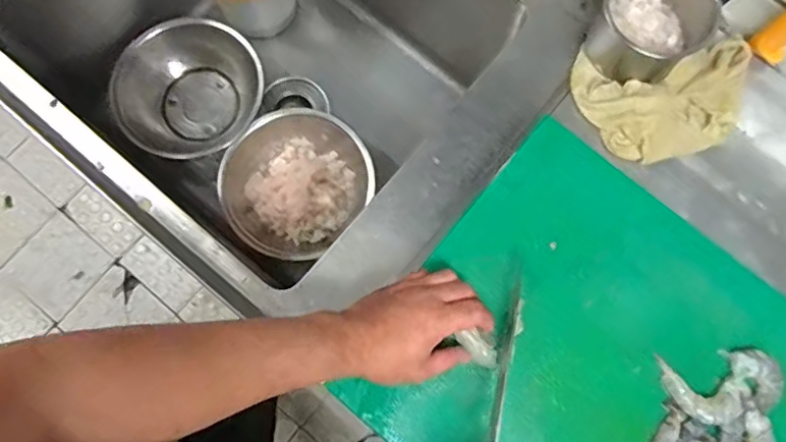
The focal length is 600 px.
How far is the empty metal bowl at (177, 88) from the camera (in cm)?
103.0
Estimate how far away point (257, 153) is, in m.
0.946
